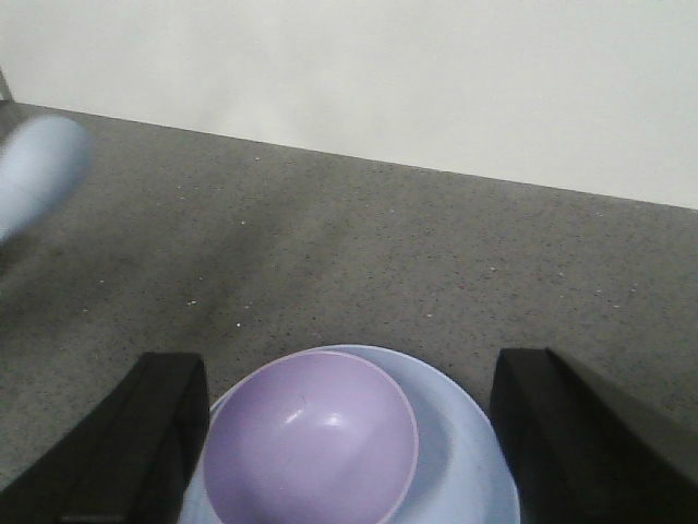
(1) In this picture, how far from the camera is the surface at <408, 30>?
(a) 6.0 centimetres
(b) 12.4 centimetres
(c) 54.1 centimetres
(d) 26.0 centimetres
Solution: (c) 54.1 centimetres
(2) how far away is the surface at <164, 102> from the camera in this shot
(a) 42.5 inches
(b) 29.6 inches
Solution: (b) 29.6 inches
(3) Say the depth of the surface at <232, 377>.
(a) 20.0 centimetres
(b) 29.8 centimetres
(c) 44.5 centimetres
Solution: (c) 44.5 centimetres
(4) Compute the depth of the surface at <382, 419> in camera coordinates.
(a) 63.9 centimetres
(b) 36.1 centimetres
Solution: (b) 36.1 centimetres
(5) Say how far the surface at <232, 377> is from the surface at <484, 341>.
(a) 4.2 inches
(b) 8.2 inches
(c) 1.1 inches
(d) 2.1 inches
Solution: (b) 8.2 inches
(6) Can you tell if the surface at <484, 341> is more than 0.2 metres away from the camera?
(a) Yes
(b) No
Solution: (a) Yes
